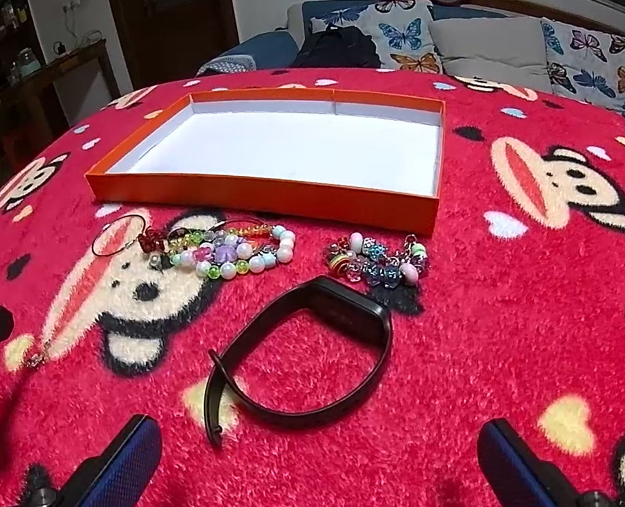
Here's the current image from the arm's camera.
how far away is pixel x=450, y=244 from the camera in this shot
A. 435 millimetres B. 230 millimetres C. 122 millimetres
B. 230 millimetres

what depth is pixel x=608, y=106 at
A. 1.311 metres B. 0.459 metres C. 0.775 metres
A. 1.311 metres

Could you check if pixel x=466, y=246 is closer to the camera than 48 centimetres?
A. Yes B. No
A. Yes

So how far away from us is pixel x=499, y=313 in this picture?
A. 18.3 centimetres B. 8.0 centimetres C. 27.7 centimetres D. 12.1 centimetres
A. 18.3 centimetres

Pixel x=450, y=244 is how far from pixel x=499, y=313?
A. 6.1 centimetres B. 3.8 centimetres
A. 6.1 centimetres

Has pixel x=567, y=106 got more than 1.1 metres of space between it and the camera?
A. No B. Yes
A. No

